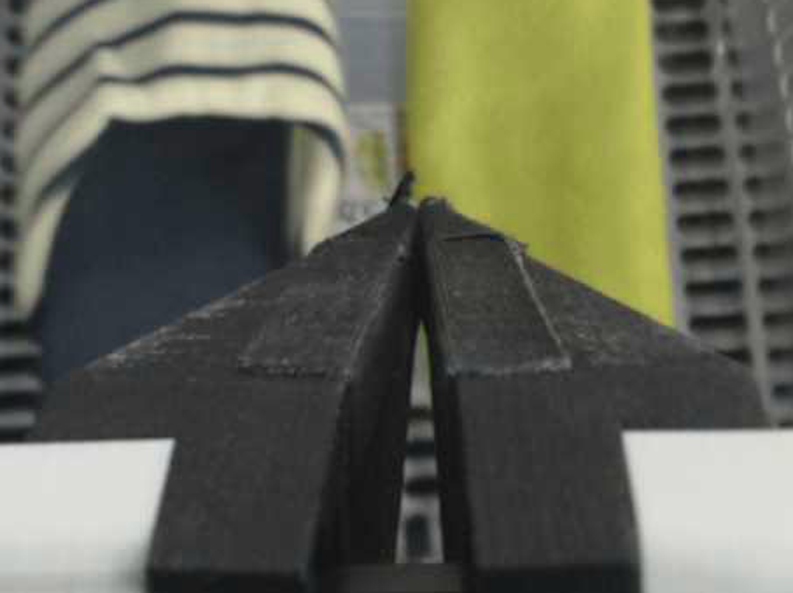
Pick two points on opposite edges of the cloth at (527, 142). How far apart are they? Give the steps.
Real size ~ 8.2 cm
Opposite edges: (404, 153), (660, 132)
Apparent size = sqrt((660 - 404)**2 + (153 - 132)**2) = 257 px
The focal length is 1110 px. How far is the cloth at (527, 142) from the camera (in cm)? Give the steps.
Depth = focal length * real size / apparent size = 1110 * 8.2 / 257 = 35.4 cm
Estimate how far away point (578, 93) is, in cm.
35.2
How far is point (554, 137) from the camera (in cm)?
35.0
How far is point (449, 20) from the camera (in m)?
0.36
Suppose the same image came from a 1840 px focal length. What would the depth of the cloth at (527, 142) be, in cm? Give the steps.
Depth = focal length * real size / apparent size = 1840 * 8.2 / 257 = 58.7 cm
